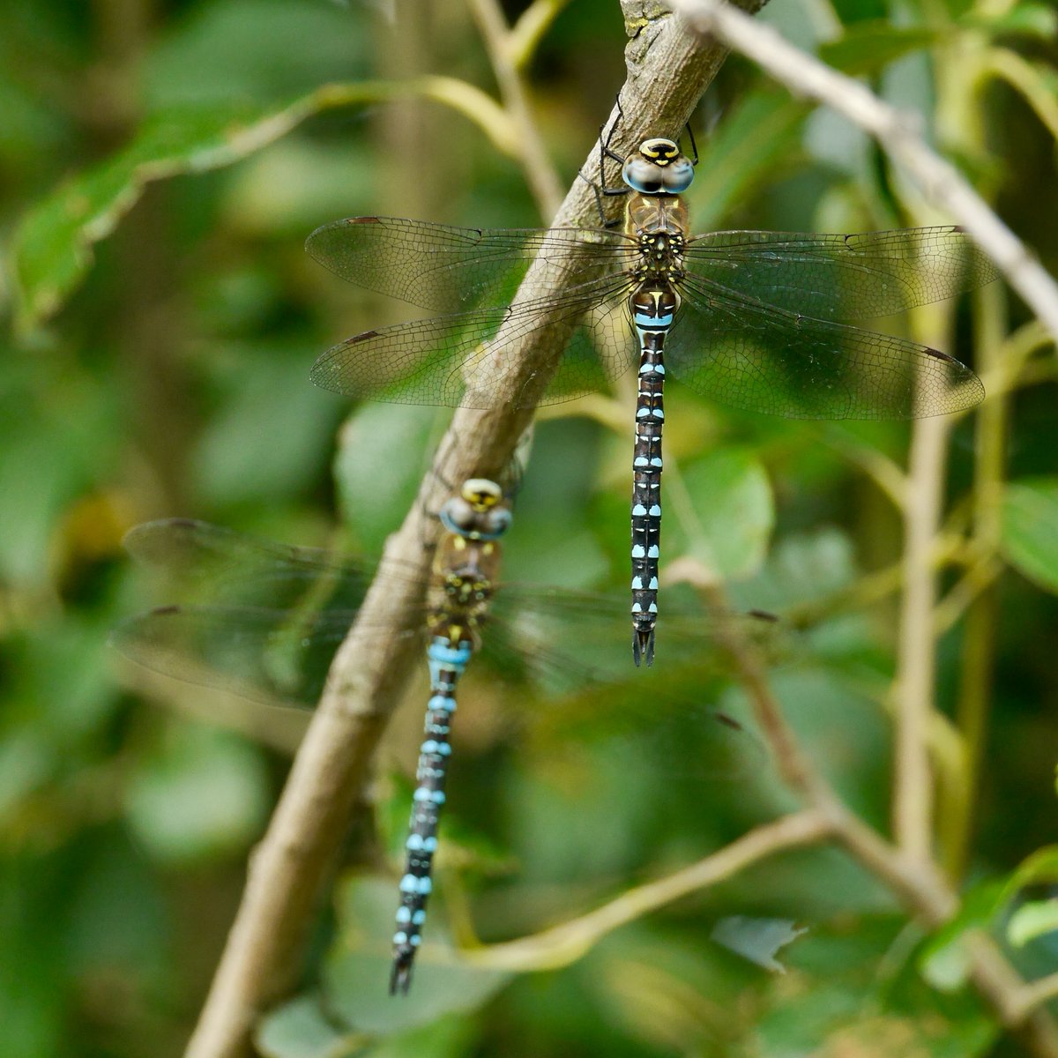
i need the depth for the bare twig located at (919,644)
Its depth is about 27.0 centimeters.
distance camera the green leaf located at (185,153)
Estimated at 25.0 centimeters.
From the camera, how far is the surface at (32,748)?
Its depth is about 34.6 centimeters.
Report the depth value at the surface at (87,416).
Somewhere near 36.4 centimeters.
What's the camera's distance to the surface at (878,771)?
It's roughly 32.1 centimeters from the lens.
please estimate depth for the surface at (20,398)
The camera is 36.9 centimeters from the surface at (20,398).
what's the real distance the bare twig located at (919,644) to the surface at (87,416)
17.1 centimeters or so.
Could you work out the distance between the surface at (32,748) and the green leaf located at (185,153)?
13.7 centimeters
